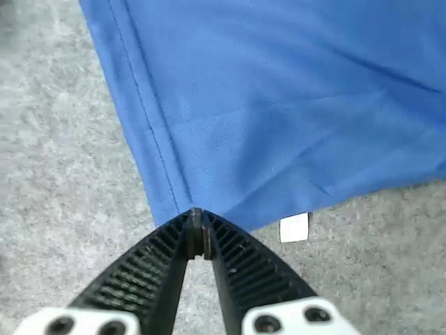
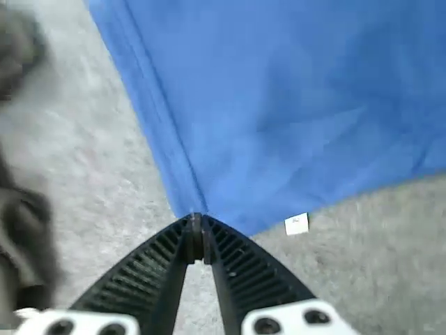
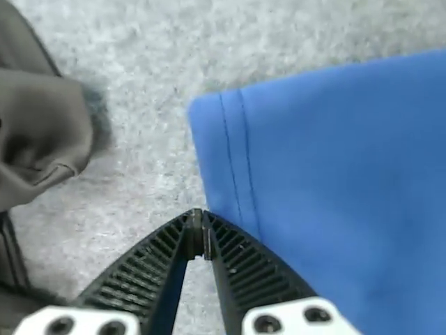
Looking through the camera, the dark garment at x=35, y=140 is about 128 millimeters away.
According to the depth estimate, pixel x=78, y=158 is 125 millimeters from the camera.
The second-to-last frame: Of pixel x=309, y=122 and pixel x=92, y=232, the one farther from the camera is pixel x=92, y=232.
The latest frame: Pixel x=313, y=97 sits 115 millimeters from the camera.
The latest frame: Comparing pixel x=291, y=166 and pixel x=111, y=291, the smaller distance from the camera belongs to pixel x=111, y=291.
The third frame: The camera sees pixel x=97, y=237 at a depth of 146 millimeters.
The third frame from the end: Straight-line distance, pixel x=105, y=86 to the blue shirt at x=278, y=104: 85 millimeters.
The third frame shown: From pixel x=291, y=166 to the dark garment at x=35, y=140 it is 102 millimeters.
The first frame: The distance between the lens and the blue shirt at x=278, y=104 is 152 millimeters.
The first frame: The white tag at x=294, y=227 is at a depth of 164 millimeters.
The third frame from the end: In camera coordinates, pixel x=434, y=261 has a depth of 164 millimeters.
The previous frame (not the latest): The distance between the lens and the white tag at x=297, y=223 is 193 millimeters.
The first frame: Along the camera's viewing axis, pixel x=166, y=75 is 152 millimeters out.
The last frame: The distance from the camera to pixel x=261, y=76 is 123 millimeters.
